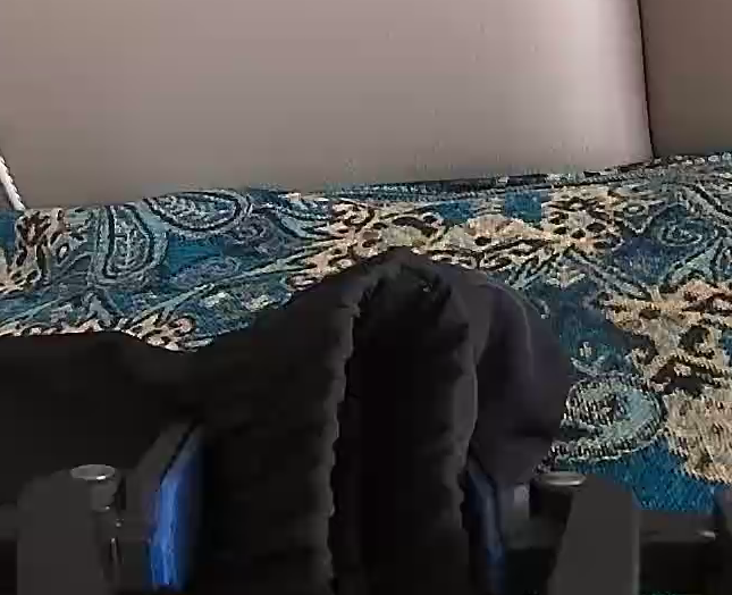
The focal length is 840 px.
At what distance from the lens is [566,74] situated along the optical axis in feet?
1.105

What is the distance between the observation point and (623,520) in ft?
0.290

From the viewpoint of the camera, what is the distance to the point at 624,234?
269 mm

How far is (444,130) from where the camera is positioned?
0.351 m

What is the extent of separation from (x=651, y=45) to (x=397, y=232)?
0.460 feet

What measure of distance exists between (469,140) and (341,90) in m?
0.058

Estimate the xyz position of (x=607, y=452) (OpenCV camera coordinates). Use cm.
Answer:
(5.3, 3.5, 18.1)

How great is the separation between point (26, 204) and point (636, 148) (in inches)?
11.30

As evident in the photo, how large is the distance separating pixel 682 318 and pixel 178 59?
0.239 meters

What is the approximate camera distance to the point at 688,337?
207 mm

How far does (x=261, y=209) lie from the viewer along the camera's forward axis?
34.8 centimetres

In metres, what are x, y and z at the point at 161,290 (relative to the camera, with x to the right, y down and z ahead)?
(-0.075, -0.002, 0.308)

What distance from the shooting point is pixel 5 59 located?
36.0 cm

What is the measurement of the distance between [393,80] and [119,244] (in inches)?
5.32

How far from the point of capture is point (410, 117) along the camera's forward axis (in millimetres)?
350

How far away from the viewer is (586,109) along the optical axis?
1.128ft

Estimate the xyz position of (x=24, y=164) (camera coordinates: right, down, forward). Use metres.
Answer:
(-0.163, -0.062, 0.380)

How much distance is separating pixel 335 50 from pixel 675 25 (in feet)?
0.473
